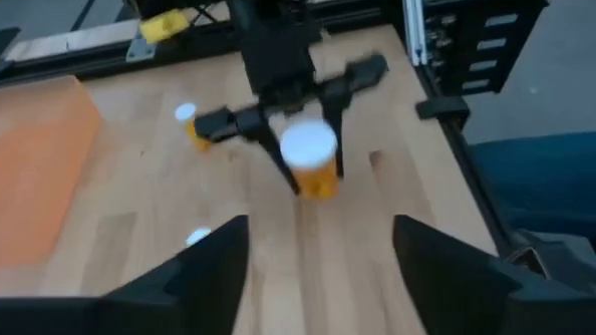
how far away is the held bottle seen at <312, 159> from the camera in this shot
Looks like 24.9 centimetres.

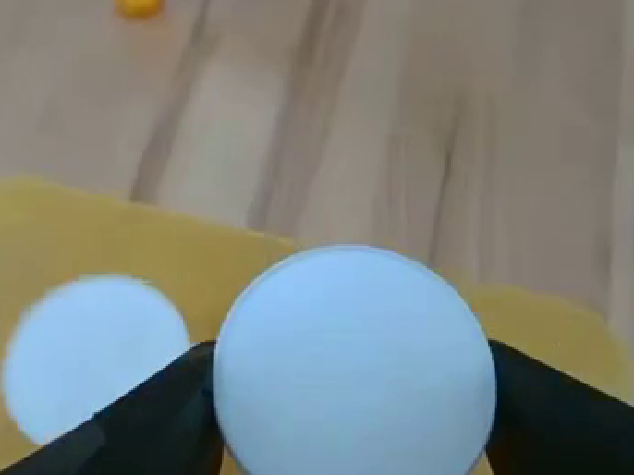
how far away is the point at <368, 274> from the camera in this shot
Looks like 10.2 centimetres.

